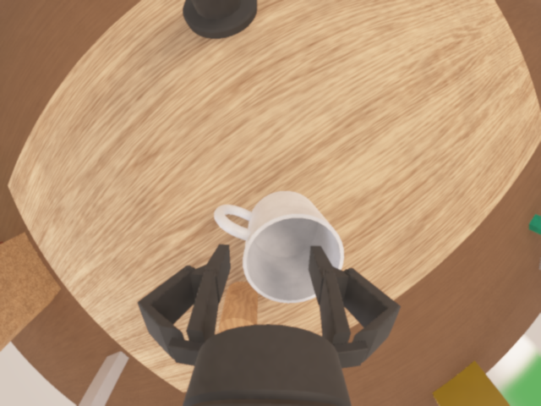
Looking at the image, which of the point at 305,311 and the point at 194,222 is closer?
the point at 194,222

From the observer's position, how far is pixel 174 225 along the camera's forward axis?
271 mm

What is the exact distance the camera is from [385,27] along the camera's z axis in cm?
21.5

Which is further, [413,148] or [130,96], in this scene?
[413,148]

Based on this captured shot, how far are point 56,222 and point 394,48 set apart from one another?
22.76 inches

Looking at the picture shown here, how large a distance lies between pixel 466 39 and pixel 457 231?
335 mm

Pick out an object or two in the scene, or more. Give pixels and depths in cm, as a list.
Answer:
- cylinder (239,306): 24.2 cm
- mug (282,244): 27.7 cm

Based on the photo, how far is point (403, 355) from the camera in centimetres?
120.9

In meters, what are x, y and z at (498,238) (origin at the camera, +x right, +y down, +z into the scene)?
(1.596, 0.252, 1.013)

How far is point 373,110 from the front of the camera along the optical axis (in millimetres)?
244

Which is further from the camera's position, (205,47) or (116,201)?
(116,201)

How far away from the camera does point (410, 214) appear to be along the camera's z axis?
279 millimetres

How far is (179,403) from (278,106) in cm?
223.9

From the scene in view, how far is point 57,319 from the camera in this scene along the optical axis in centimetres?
106.5

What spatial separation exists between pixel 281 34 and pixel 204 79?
107 mm

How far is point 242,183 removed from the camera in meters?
0.262

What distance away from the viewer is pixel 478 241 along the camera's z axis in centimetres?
100.1

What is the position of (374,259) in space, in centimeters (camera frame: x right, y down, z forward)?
(14.8, 8.0, 29.3)
